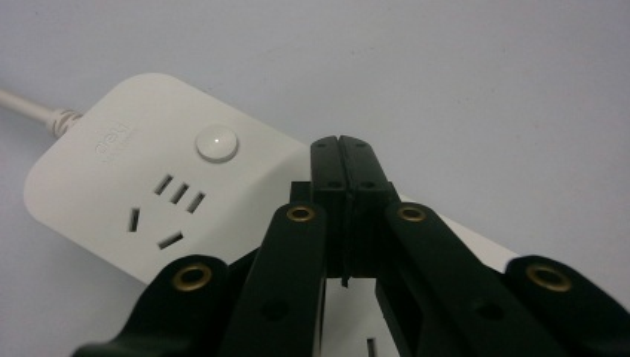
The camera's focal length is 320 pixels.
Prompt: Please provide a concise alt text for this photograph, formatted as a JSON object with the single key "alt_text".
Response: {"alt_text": "A black robotic gripper positioned above a white power strip on a plain, pale surface."}

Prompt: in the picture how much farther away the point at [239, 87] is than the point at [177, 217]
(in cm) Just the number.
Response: 6.3

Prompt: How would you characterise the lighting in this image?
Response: The lighting is rather dim and muted, and the black gripper appears very dark.

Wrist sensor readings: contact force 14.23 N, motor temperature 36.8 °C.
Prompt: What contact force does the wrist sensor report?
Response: 14.23 N

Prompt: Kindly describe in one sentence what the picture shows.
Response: The picture shows a black gripper with its jaws together, extending over a white power strip with a round button and socket slots, which rests on a plain pale surface.

